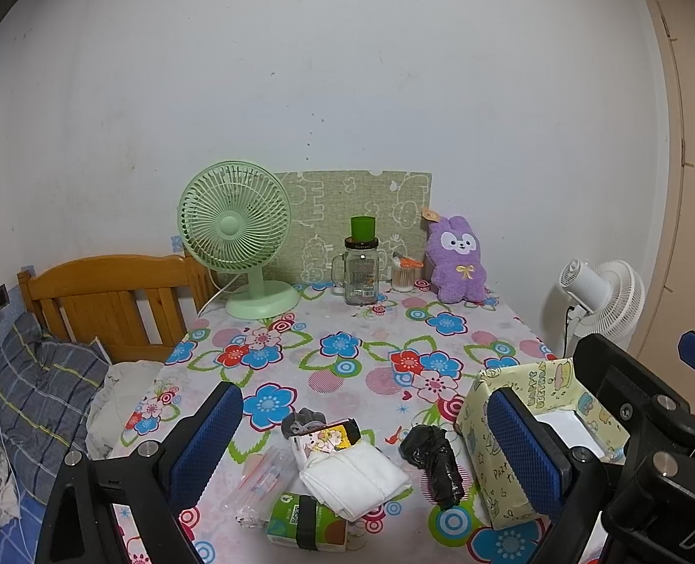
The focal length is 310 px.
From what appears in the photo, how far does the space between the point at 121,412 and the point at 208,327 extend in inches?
10.58

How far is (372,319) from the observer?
61.9cm

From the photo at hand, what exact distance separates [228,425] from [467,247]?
2.255 ft

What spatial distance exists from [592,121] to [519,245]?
51.4 cm

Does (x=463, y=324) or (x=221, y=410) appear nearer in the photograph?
(x=221, y=410)

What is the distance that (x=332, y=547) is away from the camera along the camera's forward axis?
0.642 feet

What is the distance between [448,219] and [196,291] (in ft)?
2.257

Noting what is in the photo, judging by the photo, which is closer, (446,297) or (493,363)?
(493,363)

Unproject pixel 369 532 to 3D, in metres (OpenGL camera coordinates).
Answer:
(0.018, -0.241, -0.222)

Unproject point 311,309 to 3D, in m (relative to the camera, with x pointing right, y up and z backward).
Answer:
(-0.078, -0.060, -0.664)

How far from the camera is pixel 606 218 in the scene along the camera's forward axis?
2.485ft

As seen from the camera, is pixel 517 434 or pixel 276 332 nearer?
pixel 517 434

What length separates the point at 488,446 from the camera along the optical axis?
242 mm

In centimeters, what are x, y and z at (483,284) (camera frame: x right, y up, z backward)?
(32.1, -0.3, -67.7)

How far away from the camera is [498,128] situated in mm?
667

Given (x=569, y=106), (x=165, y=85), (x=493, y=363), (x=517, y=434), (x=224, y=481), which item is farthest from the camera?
(x=569, y=106)

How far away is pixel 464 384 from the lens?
1.383ft

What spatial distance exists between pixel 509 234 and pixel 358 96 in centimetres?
55.1

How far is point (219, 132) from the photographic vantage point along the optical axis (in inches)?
25.46

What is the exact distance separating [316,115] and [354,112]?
0.091m

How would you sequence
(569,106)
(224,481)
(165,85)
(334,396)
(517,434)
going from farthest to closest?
(569,106), (165,85), (334,396), (224,481), (517,434)

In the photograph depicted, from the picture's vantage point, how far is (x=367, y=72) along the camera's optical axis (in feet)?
2.008

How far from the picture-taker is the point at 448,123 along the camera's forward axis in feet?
2.183
